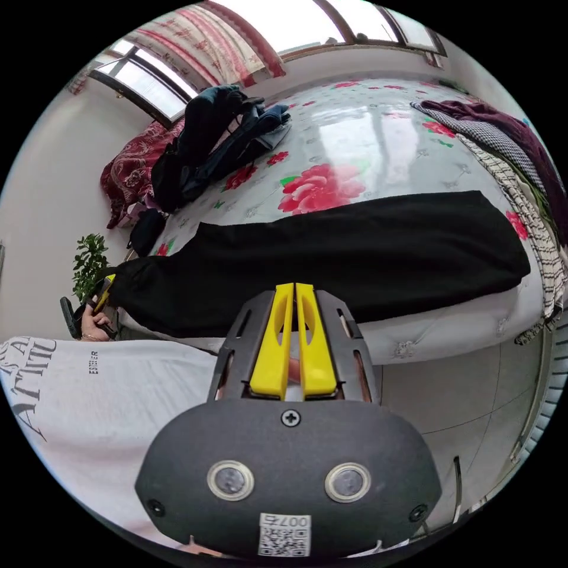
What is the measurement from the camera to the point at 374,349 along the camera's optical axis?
0.22m

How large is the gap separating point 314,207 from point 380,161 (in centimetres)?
22.5

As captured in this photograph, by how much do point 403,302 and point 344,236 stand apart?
0.481 ft

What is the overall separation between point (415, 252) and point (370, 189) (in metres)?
0.18

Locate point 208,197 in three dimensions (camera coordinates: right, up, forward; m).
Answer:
(-0.351, 0.418, 0.638)

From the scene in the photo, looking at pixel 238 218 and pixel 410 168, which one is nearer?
pixel 410 168

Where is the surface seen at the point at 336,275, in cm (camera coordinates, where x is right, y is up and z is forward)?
(8.3, 2.3, 26.3)

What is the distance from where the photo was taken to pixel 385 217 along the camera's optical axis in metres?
0.25

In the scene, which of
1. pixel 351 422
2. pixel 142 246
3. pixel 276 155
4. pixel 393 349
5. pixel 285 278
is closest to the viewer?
pixel 351 422

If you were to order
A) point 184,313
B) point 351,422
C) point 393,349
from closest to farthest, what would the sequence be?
1. point 351,422
2. point 393,349
3. point 184,313

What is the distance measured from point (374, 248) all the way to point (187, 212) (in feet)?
2.79

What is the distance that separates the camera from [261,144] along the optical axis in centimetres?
51.0

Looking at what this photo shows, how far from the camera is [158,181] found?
0.59 metres

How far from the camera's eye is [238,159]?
571mm

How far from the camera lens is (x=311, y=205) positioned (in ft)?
1.16

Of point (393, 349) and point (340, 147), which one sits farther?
point (340, 147)

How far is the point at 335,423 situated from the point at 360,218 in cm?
30.8

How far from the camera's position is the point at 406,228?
223 mm

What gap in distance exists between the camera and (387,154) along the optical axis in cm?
30.0

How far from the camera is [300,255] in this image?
30.4 centimetres

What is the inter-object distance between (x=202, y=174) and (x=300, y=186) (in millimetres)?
492

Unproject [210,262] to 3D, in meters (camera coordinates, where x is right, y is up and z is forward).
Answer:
(-0.200, 0.072, 0.413)

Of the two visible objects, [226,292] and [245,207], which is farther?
[245,207]
